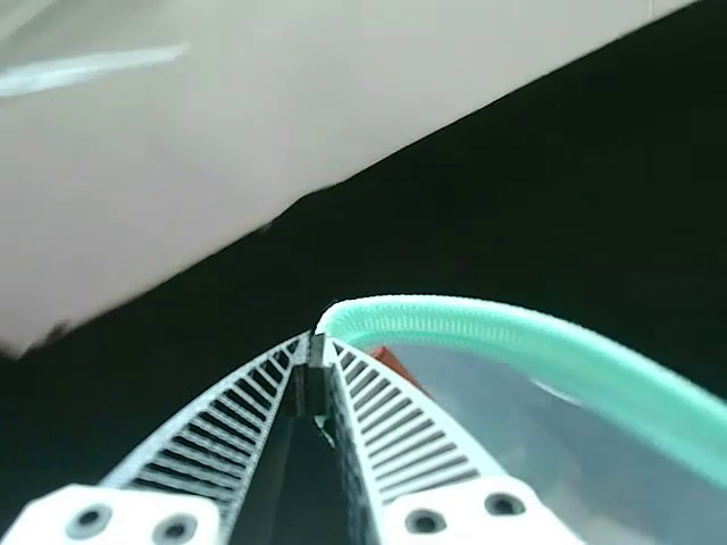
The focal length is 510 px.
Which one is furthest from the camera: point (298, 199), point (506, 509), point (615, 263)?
point (298, 199)

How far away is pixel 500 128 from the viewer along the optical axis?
1.223ft

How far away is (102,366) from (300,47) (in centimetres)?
32.2

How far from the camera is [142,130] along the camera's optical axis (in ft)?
1.542

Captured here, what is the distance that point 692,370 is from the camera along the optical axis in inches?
10.39

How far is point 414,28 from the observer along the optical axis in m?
0.442

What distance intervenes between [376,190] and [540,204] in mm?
123

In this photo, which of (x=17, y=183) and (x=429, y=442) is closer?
(x=429, y=442)

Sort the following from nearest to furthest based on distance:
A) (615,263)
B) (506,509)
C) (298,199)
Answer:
(506,509), (615,263), (298,199)

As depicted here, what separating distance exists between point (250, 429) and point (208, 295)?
0.336m

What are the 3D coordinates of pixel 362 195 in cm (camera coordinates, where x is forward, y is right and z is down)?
(39.9, -0.1, -5.9)

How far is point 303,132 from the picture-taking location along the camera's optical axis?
1.478 ft

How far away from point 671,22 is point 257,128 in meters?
0.335

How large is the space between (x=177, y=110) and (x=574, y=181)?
34.2cm

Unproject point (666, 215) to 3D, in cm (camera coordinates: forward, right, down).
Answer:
(30.1, 17.7, -3.3)

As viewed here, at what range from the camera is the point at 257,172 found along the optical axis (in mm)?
452

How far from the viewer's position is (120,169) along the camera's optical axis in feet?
1.619

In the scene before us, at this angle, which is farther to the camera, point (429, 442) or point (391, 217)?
point (391, 217)

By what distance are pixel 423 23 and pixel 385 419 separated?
417 mm

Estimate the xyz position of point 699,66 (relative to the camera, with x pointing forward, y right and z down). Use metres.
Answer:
(0.332, 0.218, -0.134)

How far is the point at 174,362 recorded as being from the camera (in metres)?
0.408

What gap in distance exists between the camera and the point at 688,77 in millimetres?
332
